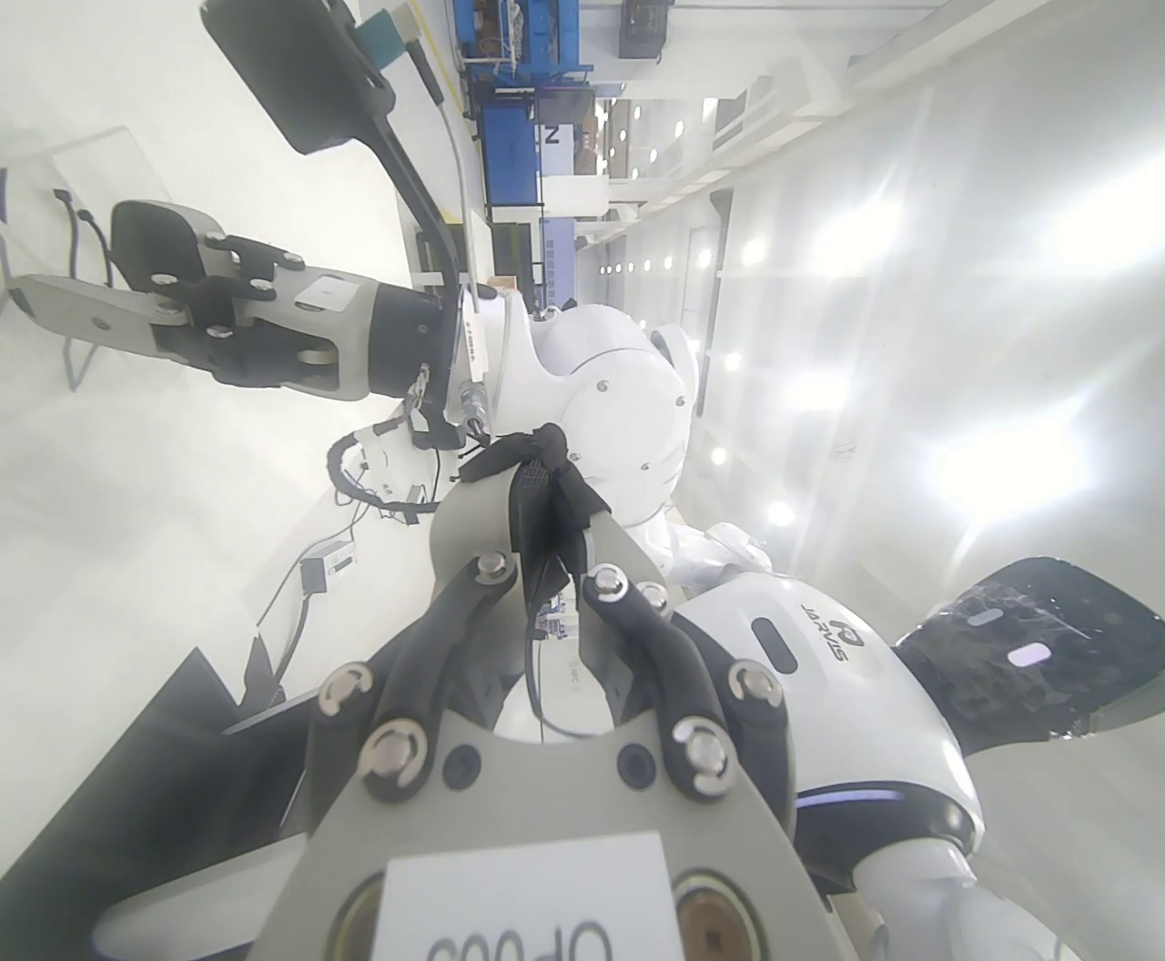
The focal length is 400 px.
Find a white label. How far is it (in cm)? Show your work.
Pixel: (596, 899)
Endpoints: (383, 896), (672, 896)
Span in the image = 672 - 383 = 289 px
Real span ~ 3.4 cm
Depth = focal length * real span / span in the image = 400 * 3.4 / 289 = 4.7 cm
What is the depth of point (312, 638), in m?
1.522
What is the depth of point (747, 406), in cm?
497.3
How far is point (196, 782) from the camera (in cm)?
55.6
